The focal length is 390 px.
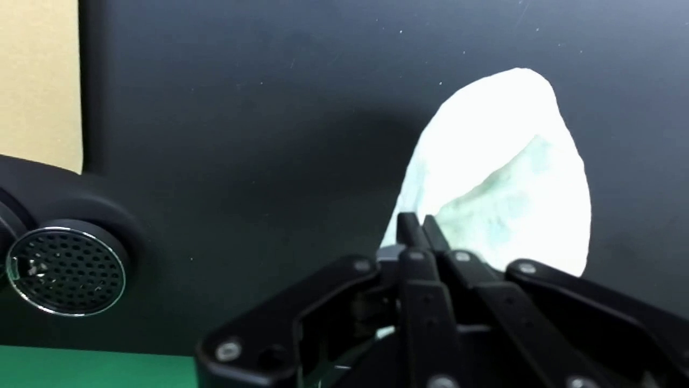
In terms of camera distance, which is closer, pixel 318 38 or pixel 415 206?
pixel 415 206

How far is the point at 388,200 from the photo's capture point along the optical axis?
38.2cm

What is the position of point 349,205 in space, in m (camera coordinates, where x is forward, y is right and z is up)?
(0.378, 0.003, -0.009)

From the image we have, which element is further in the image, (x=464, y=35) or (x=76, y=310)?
(x=76, y=310)

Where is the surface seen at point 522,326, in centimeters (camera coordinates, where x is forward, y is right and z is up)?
(8.8, 3.9, -2.9)

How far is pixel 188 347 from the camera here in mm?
421

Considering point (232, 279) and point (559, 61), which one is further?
point (232, 279)

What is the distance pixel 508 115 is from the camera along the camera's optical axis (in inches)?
6.52

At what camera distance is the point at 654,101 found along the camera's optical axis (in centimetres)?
37.9

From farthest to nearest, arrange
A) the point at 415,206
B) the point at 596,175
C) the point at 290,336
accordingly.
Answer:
1. the point at 596,175
2. the point at 415,206
3. the point at 290,336

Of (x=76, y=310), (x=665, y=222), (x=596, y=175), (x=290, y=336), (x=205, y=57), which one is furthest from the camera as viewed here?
(x=665, y=222)

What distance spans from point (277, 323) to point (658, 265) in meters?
0.547

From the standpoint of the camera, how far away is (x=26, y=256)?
12.71 inches

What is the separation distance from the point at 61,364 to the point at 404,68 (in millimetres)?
427

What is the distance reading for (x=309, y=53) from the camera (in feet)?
1.029

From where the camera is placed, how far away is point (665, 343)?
0.091 meters

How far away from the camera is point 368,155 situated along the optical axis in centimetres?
35.9

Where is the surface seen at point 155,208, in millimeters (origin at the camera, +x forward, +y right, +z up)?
(350, -169, -11)

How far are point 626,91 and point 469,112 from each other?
0.296 meters

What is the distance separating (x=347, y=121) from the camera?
0.342 m

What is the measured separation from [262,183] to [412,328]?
285 millimetres

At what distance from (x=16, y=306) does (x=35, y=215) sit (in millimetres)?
103

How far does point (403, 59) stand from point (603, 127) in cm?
21.5
